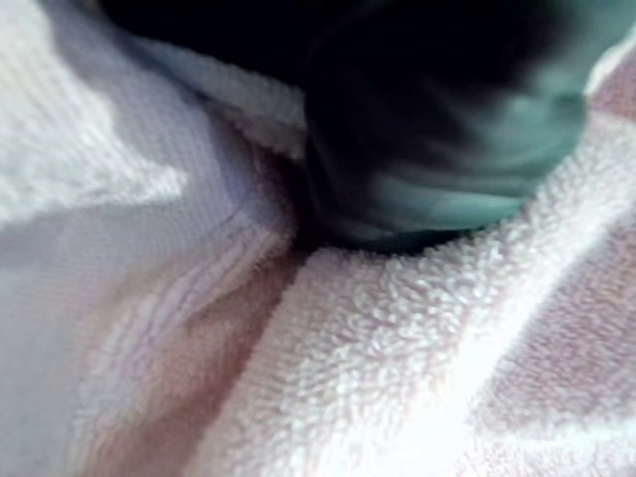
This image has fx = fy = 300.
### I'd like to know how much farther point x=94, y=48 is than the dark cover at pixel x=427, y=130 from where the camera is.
Approximately 0.030 metres.

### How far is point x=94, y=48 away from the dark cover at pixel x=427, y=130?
Approximately 0.100 metres.

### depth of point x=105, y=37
0.089 metres.

